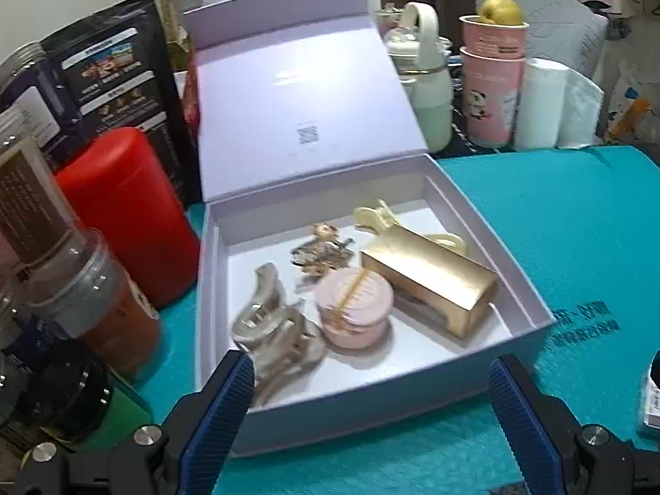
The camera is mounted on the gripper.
Question: How wide do my fingers need to spread to hold the round pink compact? Round it. Tell me briefly.
Answer: My estimate is 2 inches.

Question: Out of the black pouch and the open lilac box located at (387, 394), which is closer in? Tell me briefly.
Answer: That would be the open lilac box.

Question: If you measured from the camera, would the gold rectangular box located at (432, 286) or the small ornate clip located at (321, 245) be closer? Tell me briefly.
Answer: The gold rectangular box is the nearer one.

Question: Give the depth of the cream clip located at (375, 215) relative to the camera. Round it. Tell me briefly.
Answer: Approximately 14 inches.

Question: Which one is deeper in the image, the teal mat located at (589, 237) or the white roll? Tell me briefly.
Answer: That's the white roll.

